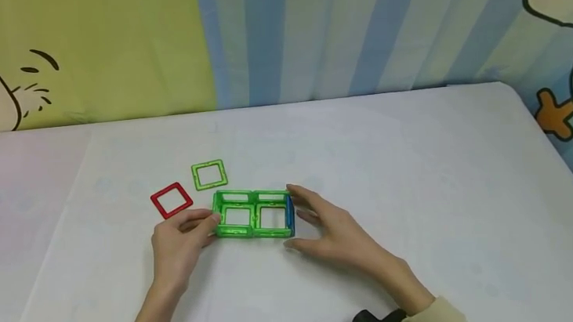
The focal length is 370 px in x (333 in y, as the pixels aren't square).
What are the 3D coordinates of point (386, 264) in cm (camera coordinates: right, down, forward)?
(11.5, 13.5, 45.6)

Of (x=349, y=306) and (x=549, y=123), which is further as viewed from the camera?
(x=549, y=123)

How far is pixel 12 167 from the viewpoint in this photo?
1.944ft

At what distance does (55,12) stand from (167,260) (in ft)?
1.290

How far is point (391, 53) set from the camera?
25.59 inches

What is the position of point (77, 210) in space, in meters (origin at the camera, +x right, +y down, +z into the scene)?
(-0.343, 0.091, 0.561)

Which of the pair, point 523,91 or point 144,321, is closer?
point 144,321

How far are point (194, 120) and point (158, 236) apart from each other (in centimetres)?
30.3

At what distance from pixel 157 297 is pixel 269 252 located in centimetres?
19.0

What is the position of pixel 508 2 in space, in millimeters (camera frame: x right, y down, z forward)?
(332, -268, 615)

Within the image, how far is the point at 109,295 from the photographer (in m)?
0.498

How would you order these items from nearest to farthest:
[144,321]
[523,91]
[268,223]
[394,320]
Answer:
[144,321] → [394,320] → [268,223] → [523,91]

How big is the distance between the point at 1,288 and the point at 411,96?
0.782 meters

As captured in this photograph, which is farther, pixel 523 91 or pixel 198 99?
pixel 523 91

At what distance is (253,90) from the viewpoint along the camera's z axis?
2.152 feet

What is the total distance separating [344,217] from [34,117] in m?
0.590

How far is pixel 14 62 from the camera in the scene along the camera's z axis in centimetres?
50.3

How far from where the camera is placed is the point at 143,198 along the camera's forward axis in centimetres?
57.8

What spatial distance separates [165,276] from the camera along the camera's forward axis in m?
0.414

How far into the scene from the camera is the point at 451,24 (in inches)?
24.76

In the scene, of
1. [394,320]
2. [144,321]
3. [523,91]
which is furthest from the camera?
[523,91]

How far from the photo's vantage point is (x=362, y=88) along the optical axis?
71.8 cm

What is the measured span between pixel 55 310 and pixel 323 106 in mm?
586
